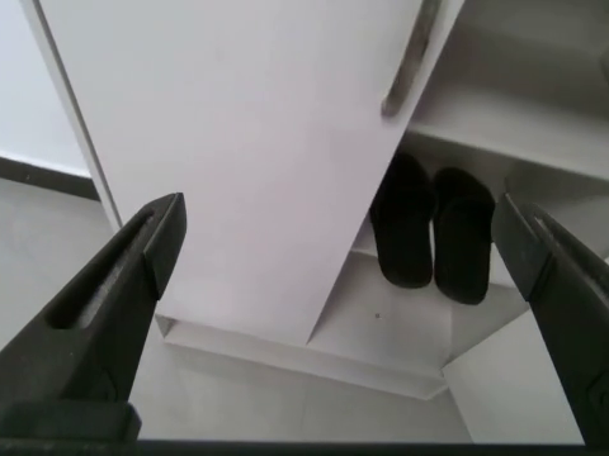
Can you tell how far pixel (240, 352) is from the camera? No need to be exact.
78 cm
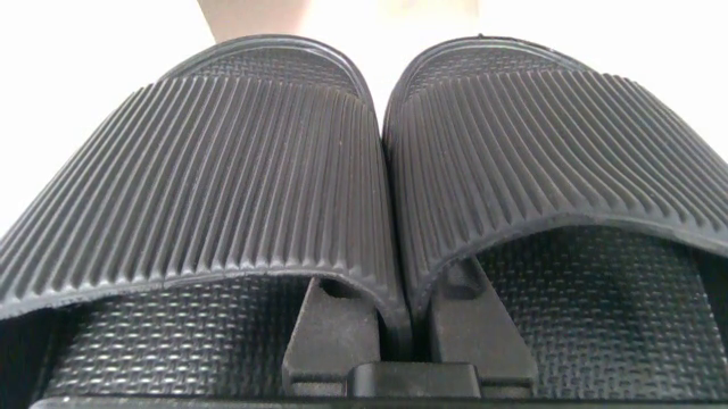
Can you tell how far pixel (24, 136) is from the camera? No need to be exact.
34 cm
